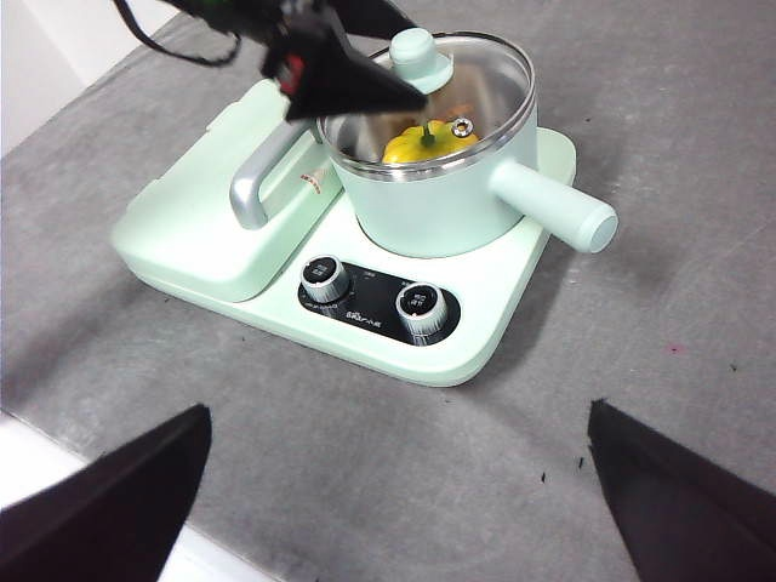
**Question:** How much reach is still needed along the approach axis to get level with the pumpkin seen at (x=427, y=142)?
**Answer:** 31.9cm

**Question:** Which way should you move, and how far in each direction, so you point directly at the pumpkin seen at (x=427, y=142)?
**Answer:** 2.2cm right and 2.6cm up

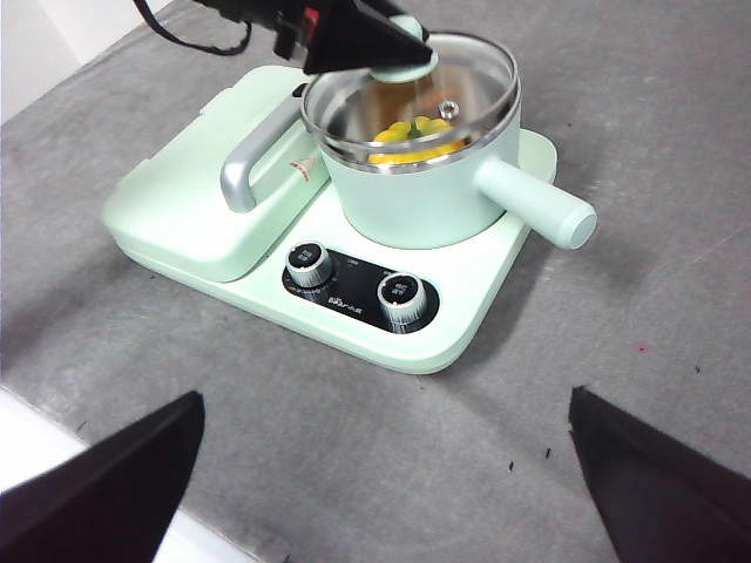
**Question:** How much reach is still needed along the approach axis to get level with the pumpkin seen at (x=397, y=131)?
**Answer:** 29.1cm

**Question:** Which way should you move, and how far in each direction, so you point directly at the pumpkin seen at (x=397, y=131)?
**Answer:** 0.9cm right and 3.4cm up

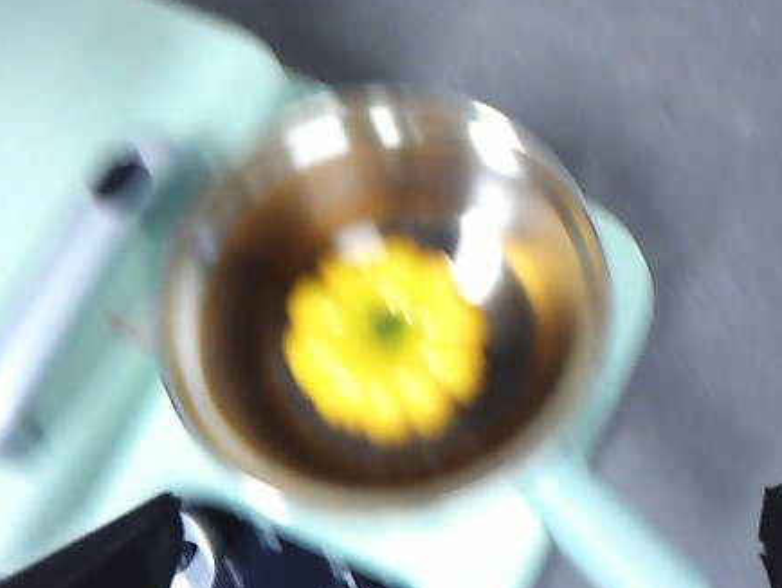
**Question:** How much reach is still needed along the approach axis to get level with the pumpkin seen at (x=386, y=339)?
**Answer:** 17.8cm

